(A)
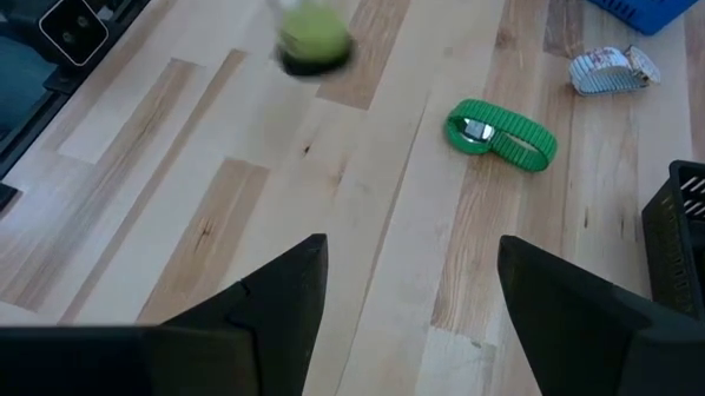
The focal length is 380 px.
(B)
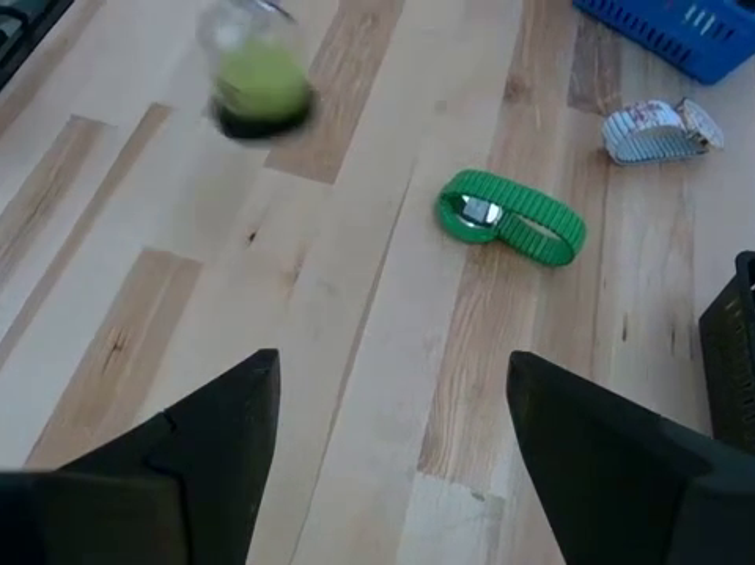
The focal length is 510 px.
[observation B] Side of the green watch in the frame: right.
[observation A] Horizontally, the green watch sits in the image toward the right.
